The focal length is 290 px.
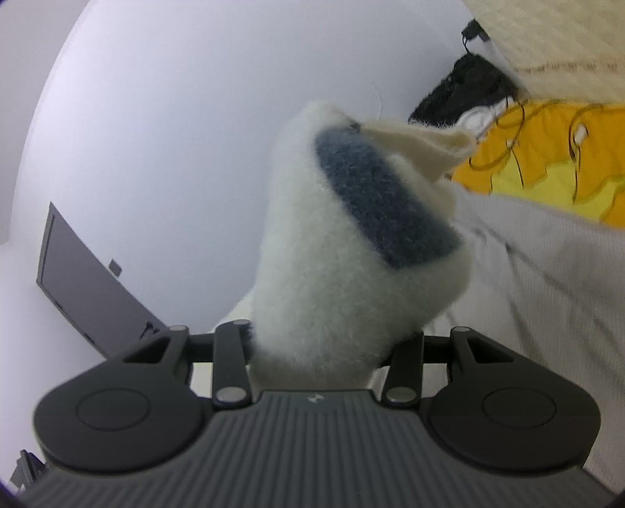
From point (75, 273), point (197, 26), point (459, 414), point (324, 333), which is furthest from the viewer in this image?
point (75, 273)

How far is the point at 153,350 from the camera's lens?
7.7 cm

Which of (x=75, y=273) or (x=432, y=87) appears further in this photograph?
(x=75, y=273)

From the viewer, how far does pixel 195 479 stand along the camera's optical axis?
1.30 inches

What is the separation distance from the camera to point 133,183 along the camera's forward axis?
1128 millimetres

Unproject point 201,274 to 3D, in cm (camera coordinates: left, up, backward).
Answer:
(54.4, -12.3, -128.0)

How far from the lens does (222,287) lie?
129.7 cm

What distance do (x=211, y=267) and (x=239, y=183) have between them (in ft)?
1.368

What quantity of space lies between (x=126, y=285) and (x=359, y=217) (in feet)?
5.586

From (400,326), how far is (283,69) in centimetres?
108.4

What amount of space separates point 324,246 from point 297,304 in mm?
19

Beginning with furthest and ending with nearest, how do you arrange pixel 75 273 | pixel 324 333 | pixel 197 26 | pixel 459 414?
pixel 75 273
pixel 197 26
pixel 324 333
pixel 459 414

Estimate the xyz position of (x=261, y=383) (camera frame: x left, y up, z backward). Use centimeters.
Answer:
(1.9, -4.7, -9.2)

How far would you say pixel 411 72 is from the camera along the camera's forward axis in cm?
90.9

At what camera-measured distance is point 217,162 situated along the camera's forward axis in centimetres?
106.9

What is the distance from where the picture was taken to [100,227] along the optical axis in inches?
48.82

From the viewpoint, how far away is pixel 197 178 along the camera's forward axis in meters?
1.100

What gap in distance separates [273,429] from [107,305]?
198.5 centimetres

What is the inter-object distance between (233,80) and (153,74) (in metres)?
0.390

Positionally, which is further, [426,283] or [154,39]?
[154,39]

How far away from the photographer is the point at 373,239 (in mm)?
85

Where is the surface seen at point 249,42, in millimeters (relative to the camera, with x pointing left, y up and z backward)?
(260, 771, -877)

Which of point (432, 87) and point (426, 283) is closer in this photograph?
point (426, 283)
